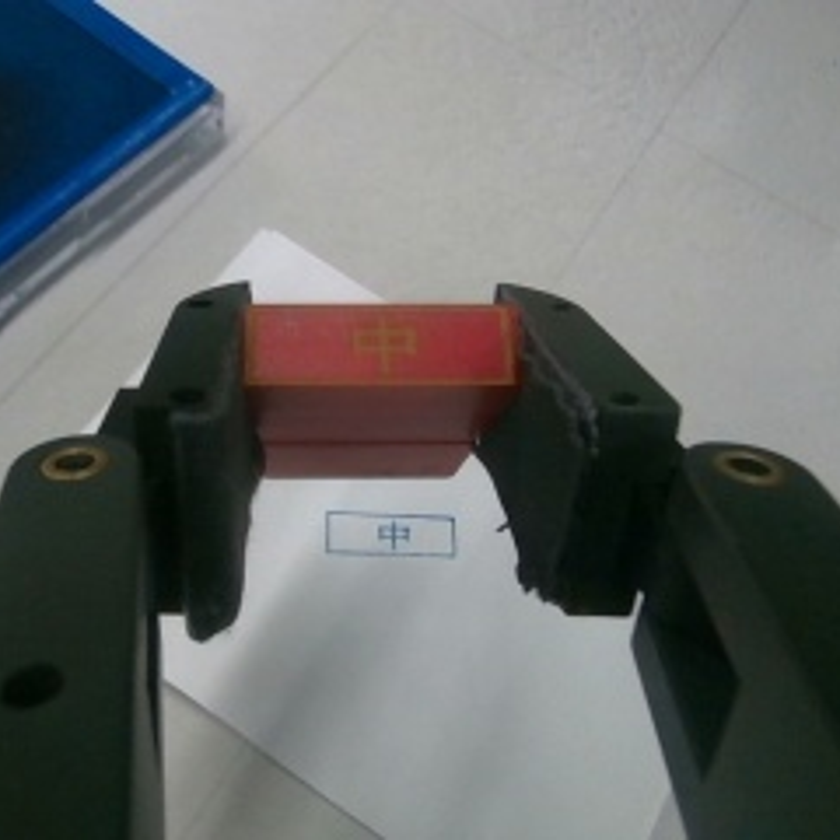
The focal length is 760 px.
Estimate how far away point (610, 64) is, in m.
0.241
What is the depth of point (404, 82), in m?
0.228
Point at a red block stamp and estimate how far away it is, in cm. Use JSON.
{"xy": [379, 376], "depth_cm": 8.1}
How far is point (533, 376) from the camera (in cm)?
8.2
